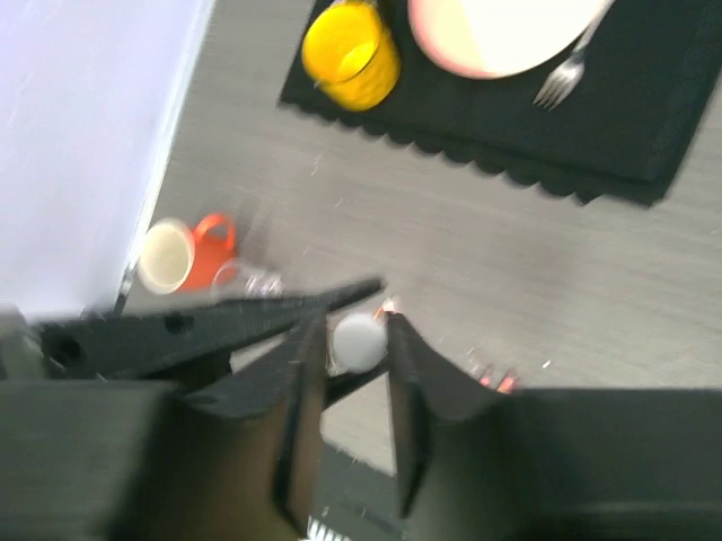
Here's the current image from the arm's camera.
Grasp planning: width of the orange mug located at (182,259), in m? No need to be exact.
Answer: 0.08 metres
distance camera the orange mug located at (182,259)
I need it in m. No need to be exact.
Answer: 0.55 metres
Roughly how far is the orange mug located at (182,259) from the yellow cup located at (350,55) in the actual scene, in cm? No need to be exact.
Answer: 33 centimetres
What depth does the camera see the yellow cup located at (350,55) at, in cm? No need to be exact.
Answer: 53 centimetres
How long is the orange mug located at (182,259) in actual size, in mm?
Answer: 116 millimetres
